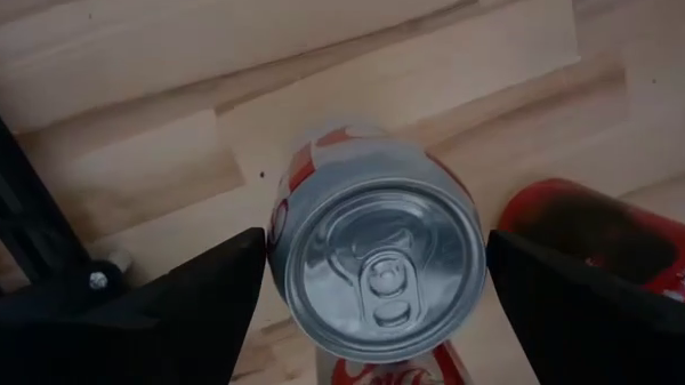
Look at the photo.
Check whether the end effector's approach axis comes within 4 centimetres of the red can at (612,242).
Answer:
No.
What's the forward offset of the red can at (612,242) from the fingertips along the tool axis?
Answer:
1.8 inches.
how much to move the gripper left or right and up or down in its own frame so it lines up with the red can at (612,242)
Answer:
Right by 4.2 inches; down by 1.0 inches.
